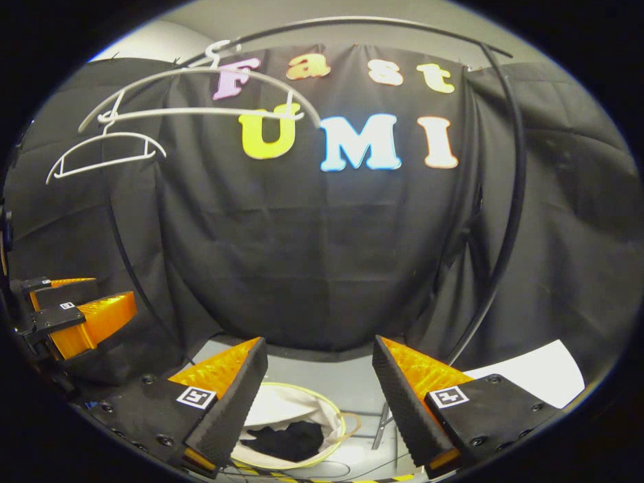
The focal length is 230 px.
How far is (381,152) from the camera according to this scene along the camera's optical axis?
904 mm

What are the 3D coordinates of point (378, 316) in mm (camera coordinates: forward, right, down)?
(1171, 326, 487)

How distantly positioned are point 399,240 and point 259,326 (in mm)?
949

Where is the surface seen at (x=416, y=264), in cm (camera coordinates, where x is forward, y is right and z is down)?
(104.2, 47.9, 13.2)

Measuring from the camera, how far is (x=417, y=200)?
37.23 inches

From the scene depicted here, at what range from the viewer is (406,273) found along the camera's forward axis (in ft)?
3.49

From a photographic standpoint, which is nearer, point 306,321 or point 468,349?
point 468,349

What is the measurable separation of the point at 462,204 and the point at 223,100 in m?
1.38

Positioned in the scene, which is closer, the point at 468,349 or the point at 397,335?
the point at 468,349

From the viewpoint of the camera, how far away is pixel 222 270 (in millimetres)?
1095

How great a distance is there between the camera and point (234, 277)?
3.614 feet

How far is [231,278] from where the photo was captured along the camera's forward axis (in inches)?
43.42

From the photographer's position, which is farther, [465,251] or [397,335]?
[397,335]

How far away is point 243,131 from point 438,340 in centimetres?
160.5

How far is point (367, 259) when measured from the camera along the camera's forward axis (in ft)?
3.47

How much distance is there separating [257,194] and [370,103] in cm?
74.1

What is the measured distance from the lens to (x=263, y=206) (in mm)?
1009

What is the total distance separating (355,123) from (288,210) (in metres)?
0.56

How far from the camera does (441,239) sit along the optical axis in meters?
1.01

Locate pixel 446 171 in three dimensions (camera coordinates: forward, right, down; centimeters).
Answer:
(88.6, 59.4, -38.1)

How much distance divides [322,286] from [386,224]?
1.567ft
